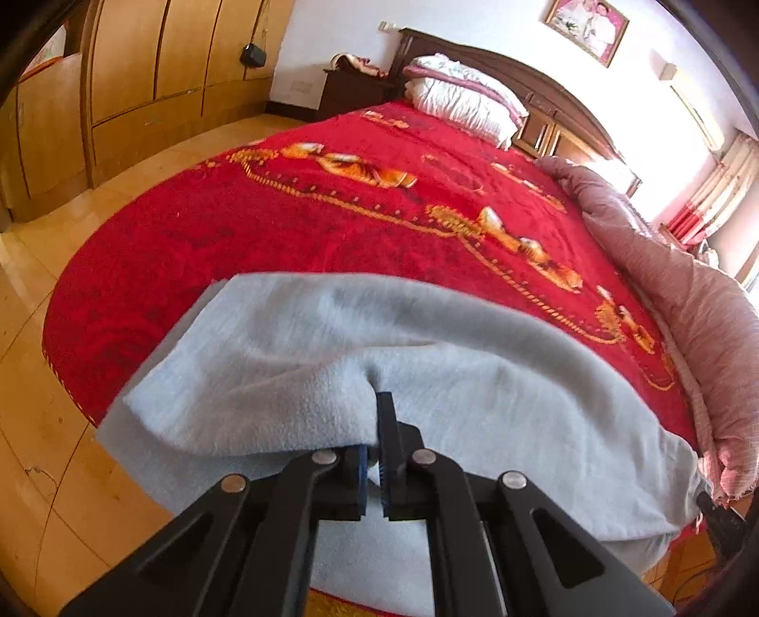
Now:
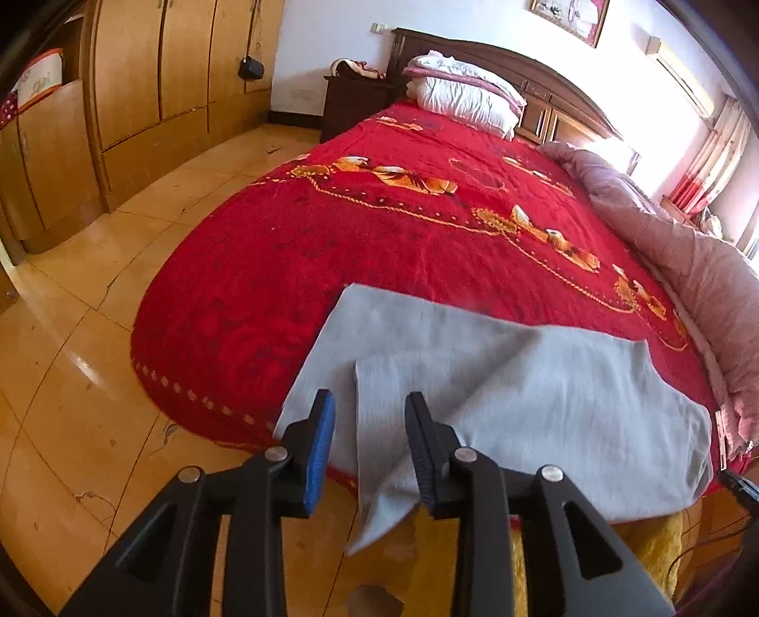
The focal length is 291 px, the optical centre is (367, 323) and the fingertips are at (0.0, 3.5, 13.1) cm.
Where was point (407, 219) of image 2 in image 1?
[333, 209]
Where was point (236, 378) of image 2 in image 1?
[84, 375]
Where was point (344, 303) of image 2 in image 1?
[201, 301]
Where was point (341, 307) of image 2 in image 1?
[197, 305]
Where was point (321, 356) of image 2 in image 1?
[159, 358]
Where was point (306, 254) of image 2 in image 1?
[192, 244]
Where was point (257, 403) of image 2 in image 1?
[93, 403]
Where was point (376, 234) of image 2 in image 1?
[282, 224]
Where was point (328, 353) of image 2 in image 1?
[163, 359]
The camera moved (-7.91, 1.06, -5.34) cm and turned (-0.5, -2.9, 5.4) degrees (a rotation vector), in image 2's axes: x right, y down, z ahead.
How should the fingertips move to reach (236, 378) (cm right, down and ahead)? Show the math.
Same point in image 1: (84, 375)
Lens distortion: too large to triangulate
Depth by eye ≈ 17.5 cm
Right of the camera ≈ -8.6 cm
Down from the camera ≈ 3.6 cm
From the fingertips = (right, down, depth) − fingertips = (-8.6, 3.6, 17.5) − (0.0, 3.5, 13.1) = (-8.6, 0.1, 4.4) cm
Would the fingertips close on that exact spot? no
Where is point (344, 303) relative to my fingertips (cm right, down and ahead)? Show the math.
Same point in image 1: (201, 301)
Lens distortion: too large to triangulate
Depth by eye ≈ 21.9 cm
Right of the camera = (x − centre x) × depth ÷ focal length = (344 − 367) × 21.9 ÷ 291 = -1.7 cm
Down from the camera = (y − centre y) × depth ÷ focal length = (303 − 323) × 21.9 ÷ 291 = -1.5 cm
From the fingertips = (right, down, depth) − fingertips = (-1.7, -1.5, 21.9) − (0.0, 3.5, 13.1) = (-1.7, -5.0, 8.8) cm
Would the fingertips close on that exact spot? no
